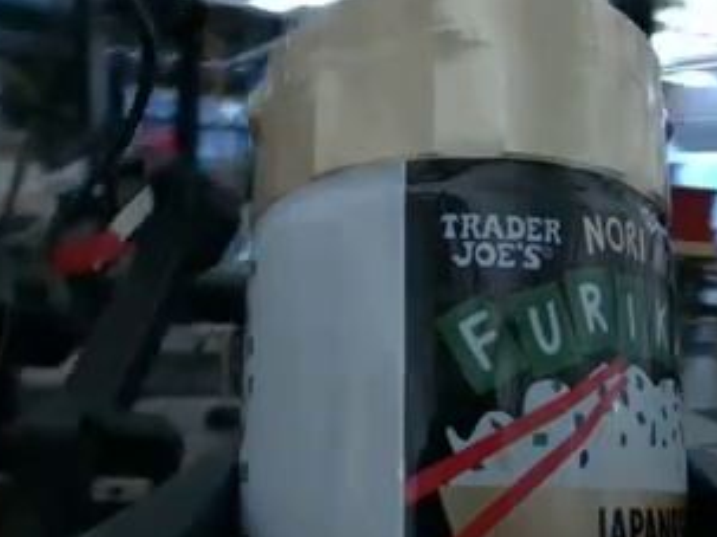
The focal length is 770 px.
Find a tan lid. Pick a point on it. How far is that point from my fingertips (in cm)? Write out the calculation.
Where the fingertips would meet: pixel (462, 477), depth ≈ 10.9 cm
Tan lid: pixel (479, 65), depth ≈ 8.3 cm
Ahead = object depth − fingertip depth = 8.3 − 10.9 = -2.6 cm
Right of the fingertips ≈ -0.1 cm
Down from the fingertips ≈ -4.9 cm
Distance = √(ahead² + right² + down²) = √((-2.6)² + (-0.1)² + (-4.9)²) = 5.5 cm
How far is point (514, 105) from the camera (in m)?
0.083
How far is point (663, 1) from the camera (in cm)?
442.7
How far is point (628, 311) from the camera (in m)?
0.085
